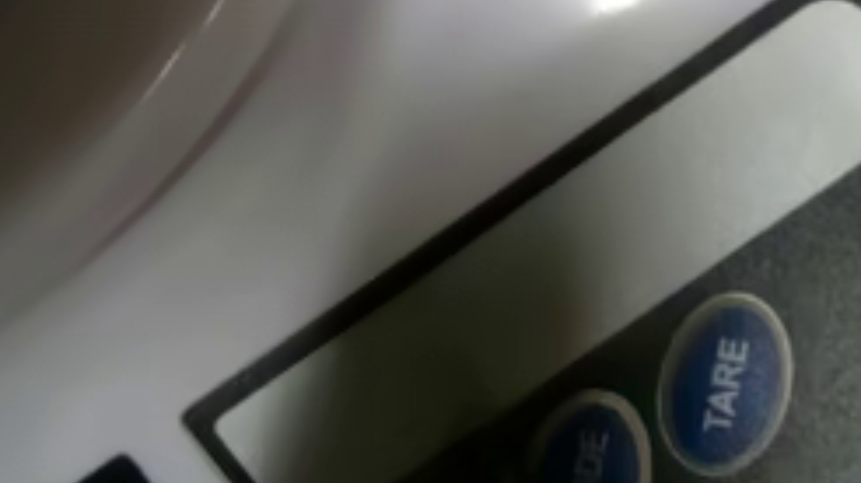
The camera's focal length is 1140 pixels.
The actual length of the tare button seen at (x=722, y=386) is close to 0.6 inches.
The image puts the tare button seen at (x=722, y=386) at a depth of 3.8 inches.
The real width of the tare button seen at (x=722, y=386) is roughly 0.4 inches.
